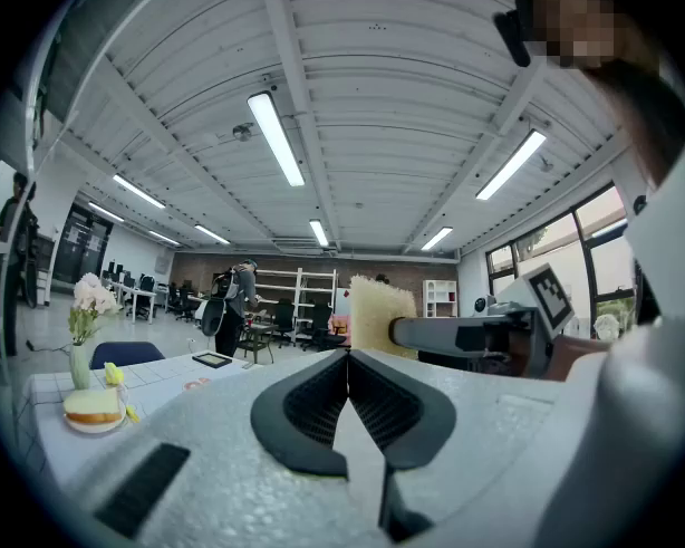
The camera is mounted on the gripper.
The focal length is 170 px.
Operator: Work out which of point (304, 229) and point (396, 167) is closer to the camera.
Robot: Point (396, 167) sits closer.
Operator: Where in the image can you see the scrubber?
Robot: (378, 315)
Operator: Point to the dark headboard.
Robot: This photo doesn't show any dark headboard.
Operator: Is the separation between point (324, 224) and the camera under 2 m?
Robot: no
